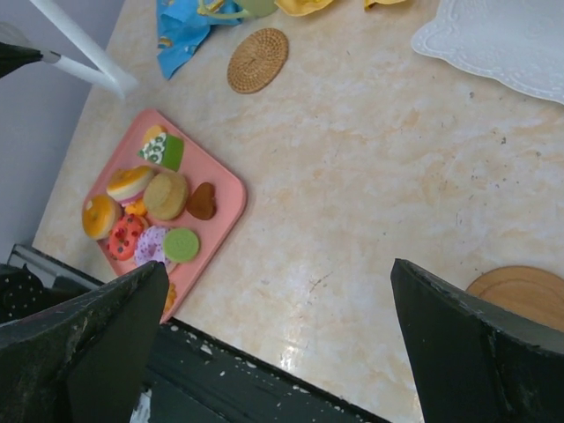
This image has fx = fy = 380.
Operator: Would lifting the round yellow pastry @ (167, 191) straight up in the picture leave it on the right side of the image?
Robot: No.
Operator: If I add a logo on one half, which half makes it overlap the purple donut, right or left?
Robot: Left.
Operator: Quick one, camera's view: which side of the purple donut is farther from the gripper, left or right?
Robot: Left.
